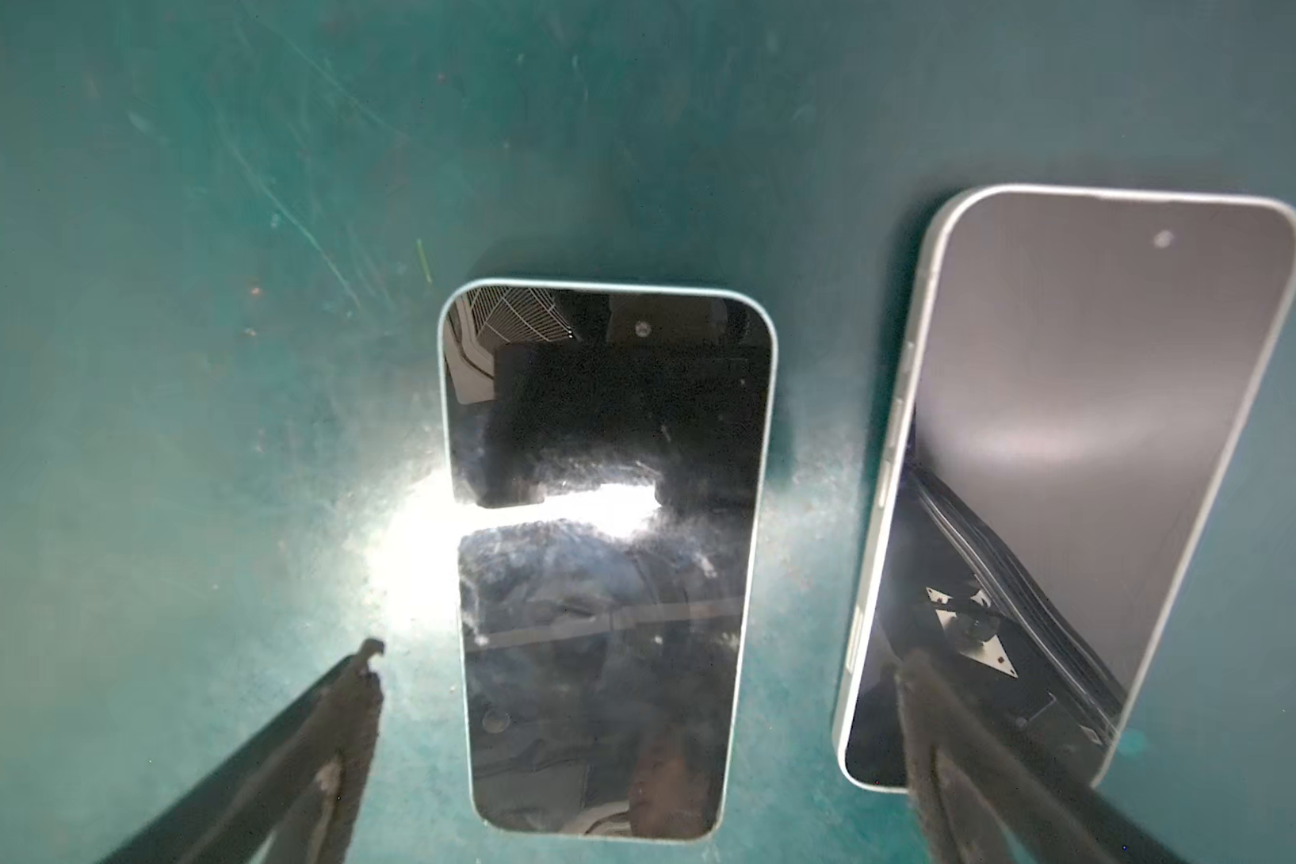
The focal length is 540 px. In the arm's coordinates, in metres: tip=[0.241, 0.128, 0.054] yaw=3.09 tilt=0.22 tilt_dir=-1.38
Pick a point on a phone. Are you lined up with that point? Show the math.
Phone: pixel (1097, 311)
Spot straight below the gripper: (641, 559)
Gap right in the image ≈ 0.094 m
Gap up in the image ≈ 0.057 m
Image right, in the arm's axes = (cos(yaw), sin(yaw)) = (cos(3.09), sin(3.09)) = (-0.999, 0.052)
Image up, in the arm's axes = (-sin(yaw), cos(yaw)) = (-0.052, -0.999)
Move = gap right × image right + gap up × image up = 0.094 × (-0.999, 0.052) + 0.057 × (-0.052, -0.999) = (-0.097, -0.052) m
Goal = tip + move = (0.241, 0.128) + (-0.097, -0.052) = (0.144, 0.076) m
Distance to move = √((-0.097)² + (-0.052)²) = 0.110 m
Lined up (within 0.02 m)? 0.110 ≥ 0.02, so no
